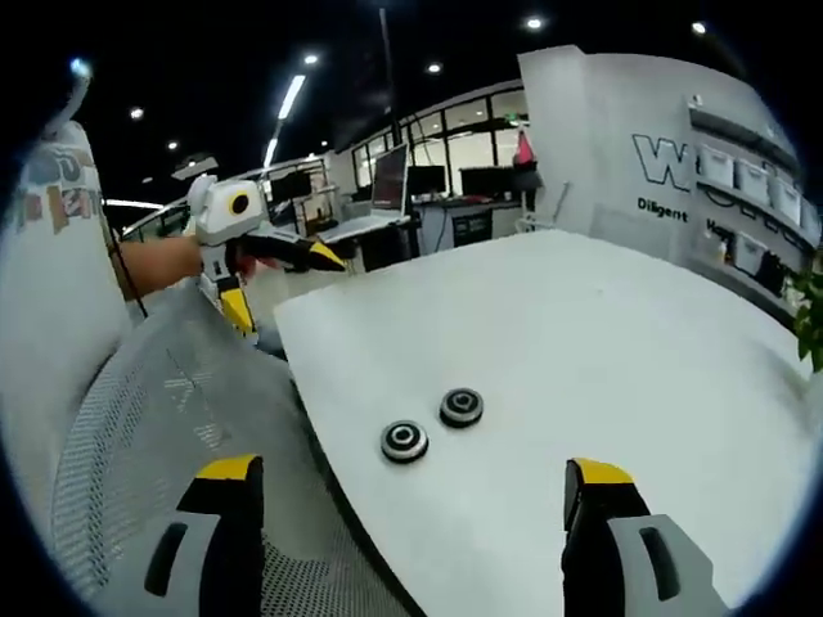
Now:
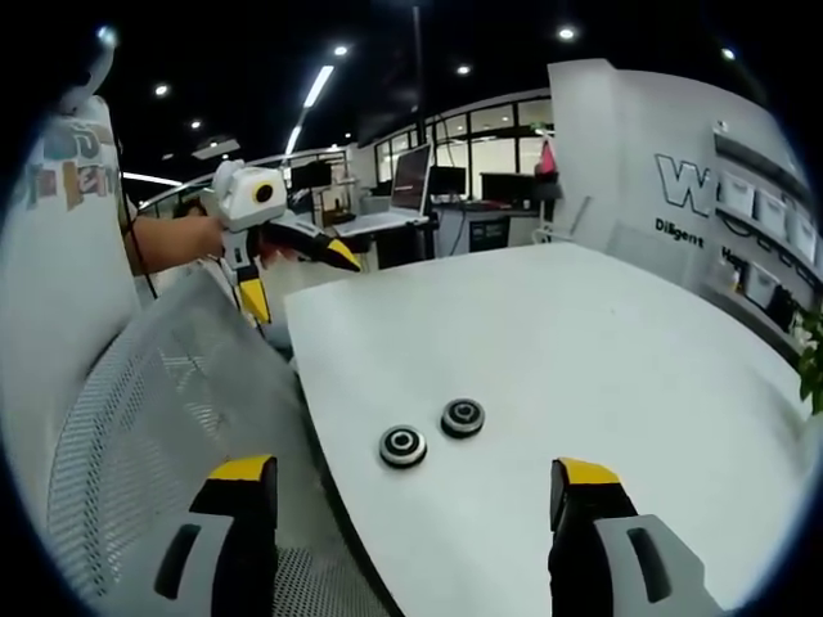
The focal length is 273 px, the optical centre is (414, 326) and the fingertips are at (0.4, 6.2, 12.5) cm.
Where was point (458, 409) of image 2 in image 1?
[456, 399]
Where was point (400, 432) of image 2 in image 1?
[400, 427]
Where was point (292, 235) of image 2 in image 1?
[272, 244]
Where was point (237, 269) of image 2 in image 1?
[217, 281]
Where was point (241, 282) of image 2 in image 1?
[221, 292]
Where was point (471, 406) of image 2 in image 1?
[469, 395]
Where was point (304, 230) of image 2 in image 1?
[283, 238]
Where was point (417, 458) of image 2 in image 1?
[419, 451]
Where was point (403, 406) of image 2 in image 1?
[400, 402]
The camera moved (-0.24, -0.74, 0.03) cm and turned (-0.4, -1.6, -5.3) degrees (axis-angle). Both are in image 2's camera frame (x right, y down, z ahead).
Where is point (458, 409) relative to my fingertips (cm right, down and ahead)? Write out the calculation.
Same point in image 1: (456, 399)
Lens distortion: small
With the camera's turn undone = (456, 399) rotated by (0.4, 1.6, 5.3) degrees = (457, 401)
Parallax in y = 401 - 409 = -8 px, too small to triangulate
Estimated depth ~ 26.1 cm
Right of the camera ~ 4.4 cm
Down from the camera ~ 8.3 cm
From the fingertips = (right, down, depth) - fingertips = (4.4, 8.3, 26.1) - (0.4, 6.2, 12.5) = (4.0, 2.1, 13.6) cm
Would the fingertips close on that exact spot? no
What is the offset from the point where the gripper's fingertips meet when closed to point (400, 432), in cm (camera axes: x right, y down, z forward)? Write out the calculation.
Same point in image 1: (400, 427)
Lens distortion: small
With the camera's turn undone = (400, 427) rotated by (0.4, 1.6, 5.3) degrees = (399, 423)
Parallax in y = 423 - 432 = -9 px, too small to triangulate
Estimated depth ~ 23.8 cm
Right of the camera ~ -1.3 cm
Down from the camera ~ 9.8 cm
From the fingertips = (right, down, depth) - fingertips = (-1.3, 9.8, 23.8) - (0.4, 6.2, 12.5) = (-1.7, 3.6, 11.3) cm
Would the fingertips close on that exact spot? no
